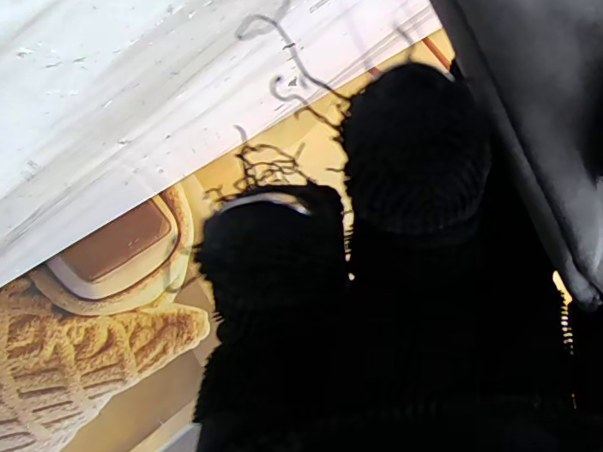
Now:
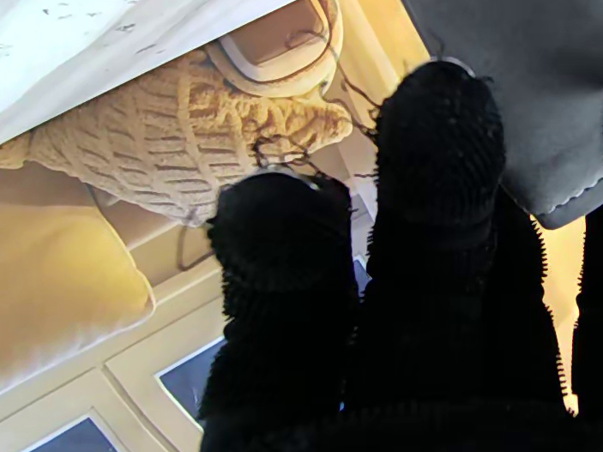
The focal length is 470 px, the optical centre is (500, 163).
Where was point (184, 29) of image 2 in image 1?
[1, 262]
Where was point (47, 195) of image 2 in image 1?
out of view
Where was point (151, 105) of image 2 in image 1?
out of view
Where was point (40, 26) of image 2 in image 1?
out of view
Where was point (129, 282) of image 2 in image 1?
out of view
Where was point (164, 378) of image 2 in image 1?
out of view
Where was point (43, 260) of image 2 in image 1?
out of view
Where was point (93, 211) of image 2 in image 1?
out of view
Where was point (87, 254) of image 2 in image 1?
out of view
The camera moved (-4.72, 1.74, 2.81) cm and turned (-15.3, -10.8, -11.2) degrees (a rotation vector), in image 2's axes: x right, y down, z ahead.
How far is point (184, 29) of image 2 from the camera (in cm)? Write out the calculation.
In image 1: (1, 262)
Lens distortion: too large to triangulate
Depth: about 39.3 cm
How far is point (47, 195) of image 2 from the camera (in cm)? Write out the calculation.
In image 1: out of view, so can't triangulate
Depth: about 43.8 cm
